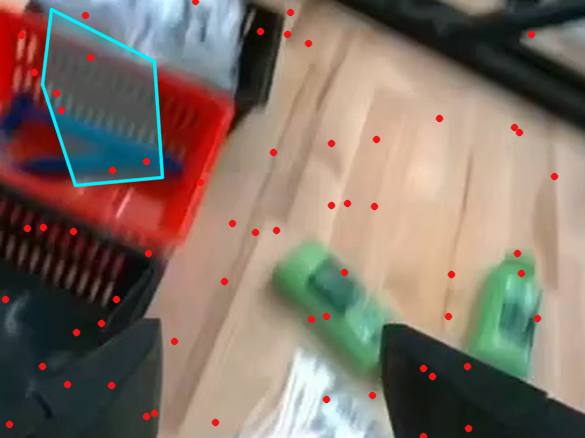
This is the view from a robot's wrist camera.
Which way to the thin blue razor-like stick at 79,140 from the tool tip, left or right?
left
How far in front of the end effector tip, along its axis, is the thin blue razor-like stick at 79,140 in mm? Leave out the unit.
262
